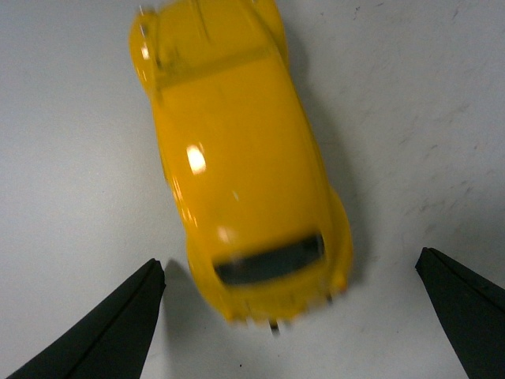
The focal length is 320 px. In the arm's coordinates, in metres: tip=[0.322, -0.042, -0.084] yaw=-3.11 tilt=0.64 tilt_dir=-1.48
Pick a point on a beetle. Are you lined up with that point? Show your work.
Beetle: pixel (245, 174)
Going straight down, the gripper lands at: (277, 263)
Error right in the image ≈ -0.009 m
Error up in the image ≈ 0.023 m
Image right, in the arm's axes = (cos(yaw), sin(yaw)) = (cos(-3.11), sin(-3.11)) = (-1.000, -0.032)
Image up, in the arm's axes = (-sin(yaw), cos(yaw)) = (0.032, -1.000)
Move = error right × image right + error up × image up = -0.009 × (-1.000, -0.032) + 0.023 × (0.032, -1.000) = (0.010, -0.023) m
Goal = tip + move = (0.322, -0.042) + (0.010, -0.023) = (0.332, -0.065) m
Length of the move = √(0.010² + (-0.023)²) = 0.025 m
Lined up (within 0.02 m)? 0.025 ≥ 0.02, so no
